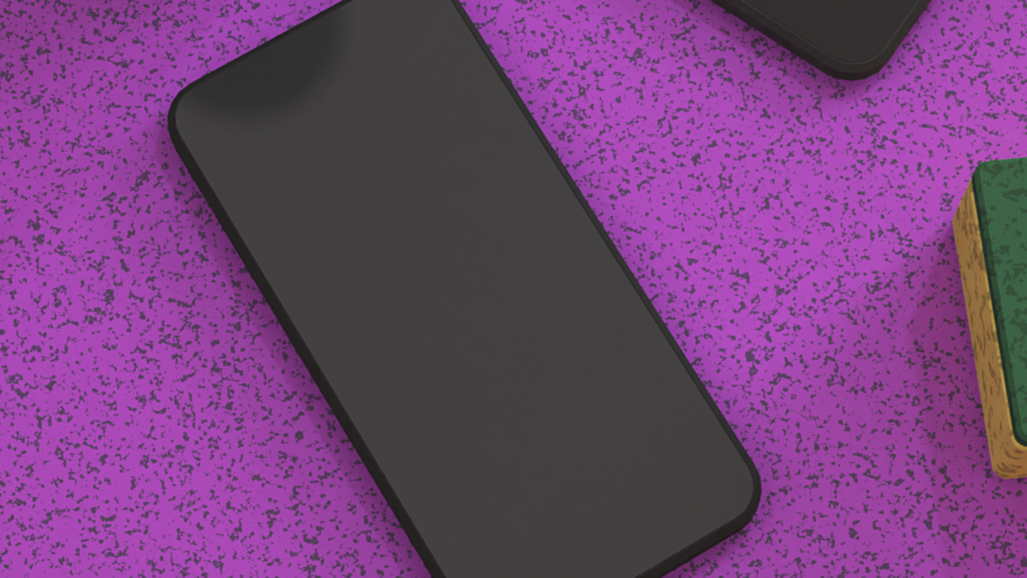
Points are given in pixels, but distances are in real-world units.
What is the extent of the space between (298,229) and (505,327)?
5.2cm

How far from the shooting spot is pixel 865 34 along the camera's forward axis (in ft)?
2.33

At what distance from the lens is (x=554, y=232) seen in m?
0.69

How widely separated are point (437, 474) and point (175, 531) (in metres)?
0.06

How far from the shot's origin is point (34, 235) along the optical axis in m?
0.70

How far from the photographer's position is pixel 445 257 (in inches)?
27.30

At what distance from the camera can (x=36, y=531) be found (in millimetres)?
683

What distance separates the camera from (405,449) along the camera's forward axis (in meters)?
0.68

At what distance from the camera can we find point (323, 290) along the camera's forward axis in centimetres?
69.1

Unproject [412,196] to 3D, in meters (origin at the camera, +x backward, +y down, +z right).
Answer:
(-0.698, -0.021, -0.023)

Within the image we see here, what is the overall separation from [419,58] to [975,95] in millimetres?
128

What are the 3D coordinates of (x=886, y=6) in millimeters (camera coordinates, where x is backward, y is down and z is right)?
(-712, -65, 86)

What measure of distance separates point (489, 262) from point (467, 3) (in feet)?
0.22

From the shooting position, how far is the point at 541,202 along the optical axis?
698 mm

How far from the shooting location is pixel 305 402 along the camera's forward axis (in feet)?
2.27

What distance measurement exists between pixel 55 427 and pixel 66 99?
0.08 meters

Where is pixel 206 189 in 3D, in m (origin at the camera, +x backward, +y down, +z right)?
(-0.698, -0.022, -0.069)

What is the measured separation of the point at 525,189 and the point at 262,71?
6.6 cm
